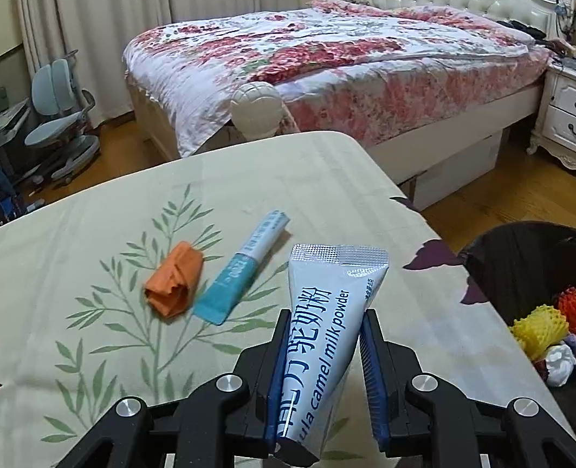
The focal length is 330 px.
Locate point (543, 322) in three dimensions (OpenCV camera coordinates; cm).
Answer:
(26.7, 9.5, 27.0)

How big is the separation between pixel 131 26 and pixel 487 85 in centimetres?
257.4

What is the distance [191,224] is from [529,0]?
7.539 feet

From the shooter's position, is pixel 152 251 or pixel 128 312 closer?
pixel 128 312

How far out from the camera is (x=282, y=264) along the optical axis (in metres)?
0.224

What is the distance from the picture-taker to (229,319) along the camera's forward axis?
0.195m

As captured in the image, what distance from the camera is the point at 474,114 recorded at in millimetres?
1012

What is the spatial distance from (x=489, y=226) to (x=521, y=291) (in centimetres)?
95.3

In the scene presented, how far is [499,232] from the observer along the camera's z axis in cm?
31.9

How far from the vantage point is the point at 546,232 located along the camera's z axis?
1.040 feet

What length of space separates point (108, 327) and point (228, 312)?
8.8 centimetres

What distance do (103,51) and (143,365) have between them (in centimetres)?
285.1

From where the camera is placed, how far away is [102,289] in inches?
8.87

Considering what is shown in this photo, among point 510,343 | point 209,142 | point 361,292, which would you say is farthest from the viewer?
point 209,142

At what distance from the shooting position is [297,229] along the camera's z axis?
0.823ft

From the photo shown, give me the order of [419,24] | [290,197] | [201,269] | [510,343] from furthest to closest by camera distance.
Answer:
[419,24] > [290,197] > [201,269] > [510,343]

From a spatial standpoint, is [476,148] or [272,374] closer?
[272,374]

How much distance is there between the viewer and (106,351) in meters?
0.183

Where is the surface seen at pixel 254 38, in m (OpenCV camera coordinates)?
(-0.126, -0.641, 0.968)

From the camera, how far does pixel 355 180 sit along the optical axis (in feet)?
0.973

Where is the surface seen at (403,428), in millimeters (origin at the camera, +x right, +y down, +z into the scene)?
(24, 42, 60)

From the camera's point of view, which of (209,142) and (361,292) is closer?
(361,292)

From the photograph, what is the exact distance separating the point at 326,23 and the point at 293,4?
81.56 inches
